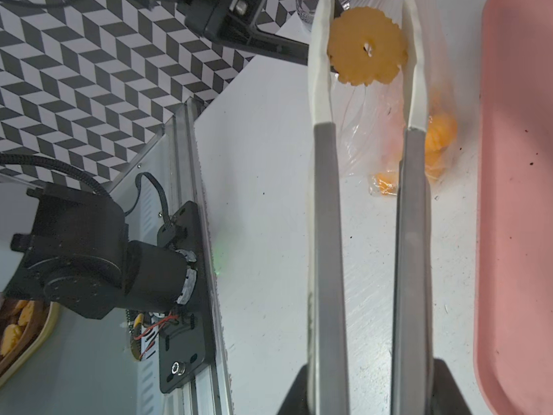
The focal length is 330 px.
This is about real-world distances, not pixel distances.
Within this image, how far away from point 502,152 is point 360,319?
0.493ft

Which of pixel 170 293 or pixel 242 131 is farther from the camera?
pixel 242 131

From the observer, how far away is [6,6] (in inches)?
18.90

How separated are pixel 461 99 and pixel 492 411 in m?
0.201

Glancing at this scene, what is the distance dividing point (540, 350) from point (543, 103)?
14.8cm

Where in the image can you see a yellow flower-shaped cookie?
(365,46)

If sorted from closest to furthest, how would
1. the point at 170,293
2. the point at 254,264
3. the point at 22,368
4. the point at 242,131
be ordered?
the point at 254,264
the point at 170,293
the point at 242,131
the point at 22,368

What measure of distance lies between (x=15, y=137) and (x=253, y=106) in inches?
15.70

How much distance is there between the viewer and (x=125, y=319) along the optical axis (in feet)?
1.503

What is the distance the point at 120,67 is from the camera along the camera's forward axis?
21.64 inches

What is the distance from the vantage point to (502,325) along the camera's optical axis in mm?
172

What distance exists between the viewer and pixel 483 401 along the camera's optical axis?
170 mm

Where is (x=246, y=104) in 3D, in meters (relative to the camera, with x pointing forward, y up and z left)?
(0.457, 0.128, 0.035)

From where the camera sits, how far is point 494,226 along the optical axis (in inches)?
7.49

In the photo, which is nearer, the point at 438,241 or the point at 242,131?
the point at 438,241

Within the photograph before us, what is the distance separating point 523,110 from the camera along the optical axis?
19.8 cm

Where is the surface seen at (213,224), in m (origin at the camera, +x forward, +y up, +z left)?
(0.410, -0.018, 0.066)

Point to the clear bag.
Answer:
(398, 129)

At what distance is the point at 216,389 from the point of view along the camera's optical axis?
320 mm
